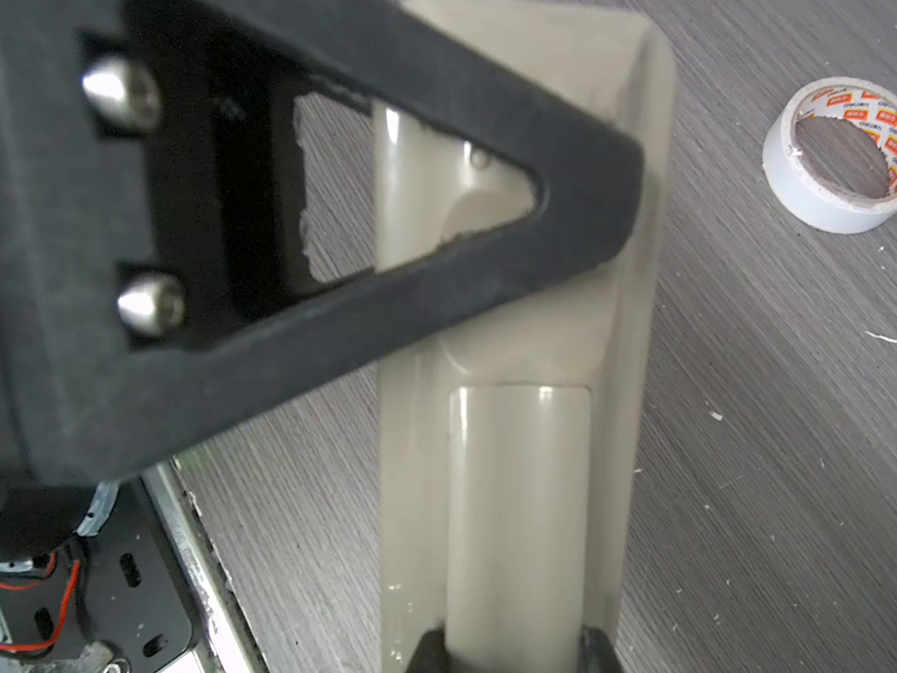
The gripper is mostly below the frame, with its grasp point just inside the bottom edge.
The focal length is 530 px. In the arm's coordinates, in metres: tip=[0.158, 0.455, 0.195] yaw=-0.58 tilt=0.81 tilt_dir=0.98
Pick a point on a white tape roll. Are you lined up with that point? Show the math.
White tape roll: pixel (851, 100)
Going straight down, the gripper lands at: (505, 657)
Gap right in the picture ≈ 0.227 m
Gap up in the picture ≈ 0.274 m
Picture right, in the arm's axes = (cos(yaw), sin(yaw)) = (cos(-0.58), sin(-0.58)) = (0.836, -0.548)
Picture up, in the arm's axes = (-sin(yaw), cos(yaw)) = (0.548, 0.836)
Move = gap right × picture right + gap up × picture up = 0.227 × (0.836, -0.548) + 0.274 × (0.548, 0.836) = (0.340, 0.105) m
Target = tip + move = (0.158, 0.455) + (0.340, 0.105) = (0.498, 0.560) m
Distance to move = √(0.340² + 0.105²) = 0.356 m
Lined up (within 0.02 m)? 0.356 ≥ 0.02, so no
